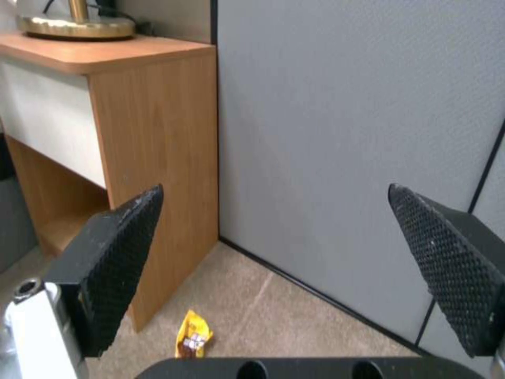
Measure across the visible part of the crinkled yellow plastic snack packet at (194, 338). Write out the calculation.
Real size ≈ 6.0 cm
Edge pixels: (178, 331), (205, 343)
Size in pixels = √((205 - 178)² + (343 - 331)²) = 30 px
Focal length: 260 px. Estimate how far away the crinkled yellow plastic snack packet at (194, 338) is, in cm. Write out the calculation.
Depth = focal length × real size / size in pixels = 260 × 6.0 / 30 = 52.0 cm
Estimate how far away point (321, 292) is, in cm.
66.1
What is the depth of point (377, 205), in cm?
51.3
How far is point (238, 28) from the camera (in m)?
0.561
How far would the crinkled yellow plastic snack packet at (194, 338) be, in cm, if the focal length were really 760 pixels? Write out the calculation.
Depth = focal length × real size / size in pixels = 760 × 6.0 / 30 = 152.0 cm
